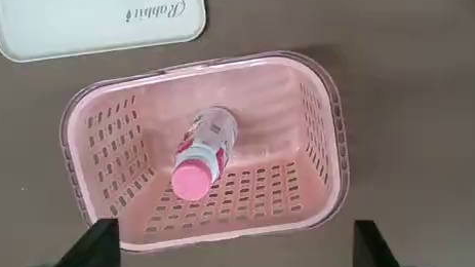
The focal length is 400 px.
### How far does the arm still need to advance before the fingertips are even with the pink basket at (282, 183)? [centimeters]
36.5 centimeters

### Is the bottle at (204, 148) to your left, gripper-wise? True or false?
true

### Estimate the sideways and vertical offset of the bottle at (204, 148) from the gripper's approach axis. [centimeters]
left by 5.6 centimeters and down by 3.8 centimeters

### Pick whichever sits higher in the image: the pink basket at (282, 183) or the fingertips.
the pink basket at (282, 183)

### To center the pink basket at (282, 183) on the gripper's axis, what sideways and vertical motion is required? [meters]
right by 0.032 meters and down by 0.111 meters

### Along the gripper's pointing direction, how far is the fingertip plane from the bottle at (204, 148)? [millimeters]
265 millimeters

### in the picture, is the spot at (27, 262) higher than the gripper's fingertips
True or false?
false

